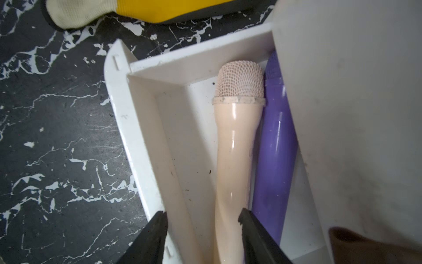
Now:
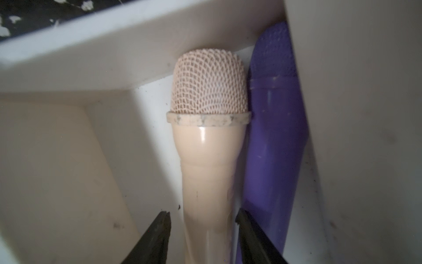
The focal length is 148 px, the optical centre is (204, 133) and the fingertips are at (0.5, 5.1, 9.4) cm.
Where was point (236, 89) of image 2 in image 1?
[258, 83]
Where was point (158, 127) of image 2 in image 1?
[200, 112]
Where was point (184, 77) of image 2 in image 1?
[227, 76]
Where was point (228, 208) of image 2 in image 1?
[250, 163]
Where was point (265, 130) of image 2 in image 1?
[274, 112]
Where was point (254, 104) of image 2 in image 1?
[268, 95]
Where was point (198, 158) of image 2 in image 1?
[232, 124]
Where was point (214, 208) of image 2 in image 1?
[241, 160]
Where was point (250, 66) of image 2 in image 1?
[265, 72]
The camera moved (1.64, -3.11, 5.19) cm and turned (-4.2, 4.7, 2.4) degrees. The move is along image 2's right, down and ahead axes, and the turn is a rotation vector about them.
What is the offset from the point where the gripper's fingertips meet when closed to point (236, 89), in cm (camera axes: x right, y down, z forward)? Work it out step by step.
In image 1: (258, 83)
Lens distortion: small, but non-square pixels can throw off triangulation
Depth: about 7.6 cm
Right of the camera = (x - centre x) * depth / focal length = (236 - 204) * 7.6 / 148 = 1.6 cm
Down from the camera = (y - centre y) * depth / focal length = (89 - 133) * 7.6 / 148 = -2.3 cm
Offset = (right, down, depth) - fingertips = (1.6, -2.3, 7.6) - (0.5, 5.1, 9.4) = (1.1, -7.4, -1.8) cm
Between the fingers? no
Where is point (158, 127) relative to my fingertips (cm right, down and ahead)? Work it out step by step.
In image 1: (200, 112)
Lens distortion: small
Without the rotation = (200, 112) rotated by (4.2, -4.7, -2.4) degrees = (187, 101)
Shift in x = 187 - 158 = 29 px
Pixels from centre = 187 - 204 = -17 px
Depth = (focal length * move right - pixels from centre * move ahead) / shift = (148 * 1.64 - (-17) * 5.19) / 29 = (242.72 - (-88.23)) / 29 = 330.95 / 29 = 11.4 cm
Right of the camera = (x - centre x) * depth / focal length = (158 - 204) * 11.4 / 148 = -3.5 cm
Down from the camera = (y - centre y) * depth / focal length = (127 - 133) * 11.4 / 148 = -0.5 cm
Offset = (right, down, depth) - fingertips = (-3.5, -0.5, 11.4) - (0.5, 5.1, 9.4) = (-4.0, -5.6, 2.0) cm
Between the fingers? no
